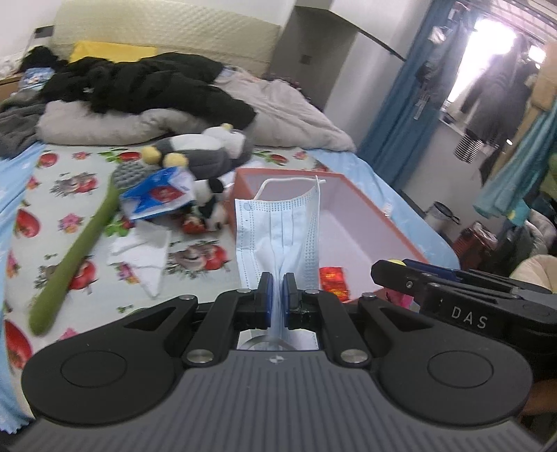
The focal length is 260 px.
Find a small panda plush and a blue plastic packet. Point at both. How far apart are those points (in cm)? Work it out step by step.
Small panda plush: pixel (205, 215), depth ≈ 50.6 cm
Blue plastic packet: pixel (167, 190), depth ≈ 46.8 cm
Gap across the image ≈ 8.4 cm
Depth gap = 50.6 - 46.8 = 3.8 cm
Straight-line distance = √(gap across the image² + depth gap²) = √(8.4² + 3.8²) = 9.2 cm
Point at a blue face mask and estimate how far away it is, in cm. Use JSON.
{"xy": [277, 239], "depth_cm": 16.0}
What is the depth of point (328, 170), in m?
0.86
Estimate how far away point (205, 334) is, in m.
0.07
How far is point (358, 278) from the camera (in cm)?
56.0
